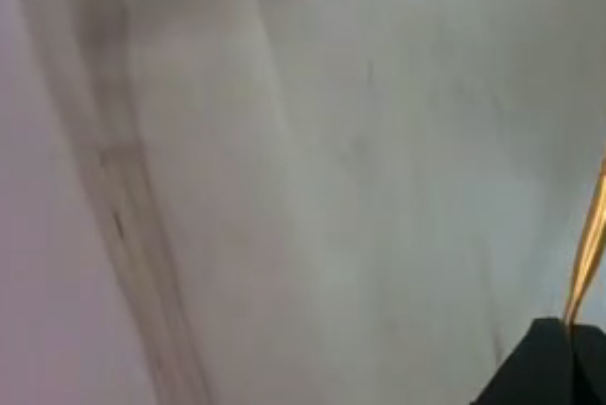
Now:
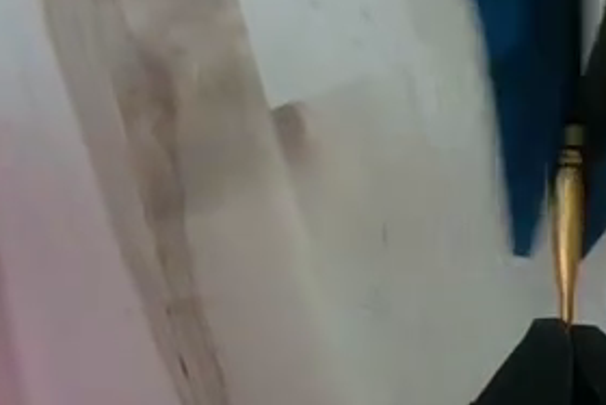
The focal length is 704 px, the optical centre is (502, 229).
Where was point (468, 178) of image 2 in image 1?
[475, 14]
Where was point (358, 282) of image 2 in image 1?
[336, 132]
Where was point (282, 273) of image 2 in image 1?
[244, 118]
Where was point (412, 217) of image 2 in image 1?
[405, 57]
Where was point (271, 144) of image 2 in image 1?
out of view
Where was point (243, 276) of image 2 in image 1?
[197, 119]
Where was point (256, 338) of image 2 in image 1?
[210, 194]
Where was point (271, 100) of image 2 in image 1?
out of view
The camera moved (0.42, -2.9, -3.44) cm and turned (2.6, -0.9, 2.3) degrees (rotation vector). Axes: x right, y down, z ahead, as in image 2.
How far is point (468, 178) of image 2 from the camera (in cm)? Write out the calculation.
Same point in image 1: (475, 14)
Lens distortion: small
Corrected for the turn = (475, 14) rotated by (-2.6, 0.9, -2.3) degrees = (478, 50)
Parallax in y = 50 - 178 = -128 px
Pixels from centre = 50 - 229 = -179 px
Depth = (focal length * move down - pixels from centre * move ahead) / parallax = (704 * (-2.9) - (-179) * (-3.44)) / (-128) = (-2041.6 - 615.76) / (-128) = -2657.36 / (-128) = 20.8 cm
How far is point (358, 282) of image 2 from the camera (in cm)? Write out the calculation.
Same point in image 1: (336, 132)
Lens distortion: small
Corrected for the turn = (336, 132) rotated by (-2.6, 0.9, -2.3) degrees = (345, 171)
Parallax in y = 171 - 282 = -111 px
Pixels from centre = 171 - 229 = -58 px
Depth = (focal length * move down - pixels from centre * move ahead) / parallax = (704 * (-2.9) - (-58) * (-3.44)) / (-111) = (-2041.6 - 199.52) / (-111) = -2241.12 / (-111) = 20.2 cm
